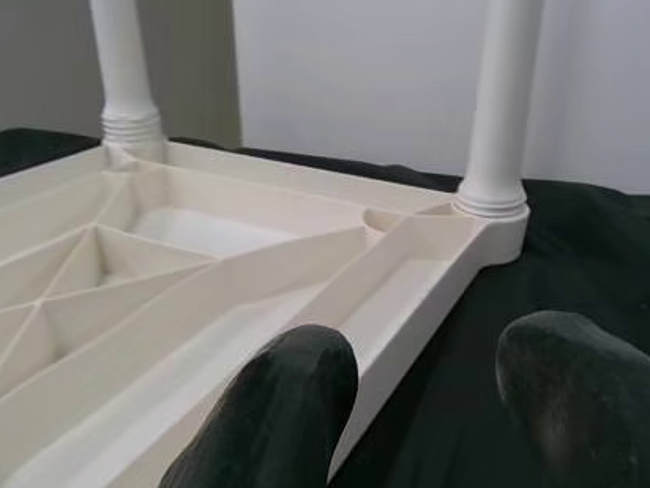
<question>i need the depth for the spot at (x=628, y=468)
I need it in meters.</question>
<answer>The camera is 0.060 meters from the spot at (x=628, y=468).</answer>
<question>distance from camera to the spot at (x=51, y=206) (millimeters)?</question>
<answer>Close to 458 millimeters.</answer>
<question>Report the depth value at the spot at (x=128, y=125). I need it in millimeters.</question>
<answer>About 554 millimeters from the camera.</answer>
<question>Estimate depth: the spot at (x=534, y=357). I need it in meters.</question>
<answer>0.087 meters or so.</answer>
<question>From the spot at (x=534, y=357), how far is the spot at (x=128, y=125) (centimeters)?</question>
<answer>The distance is about 51.8 centimeters.</answer>
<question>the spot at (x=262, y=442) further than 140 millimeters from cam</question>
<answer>No.</answer>
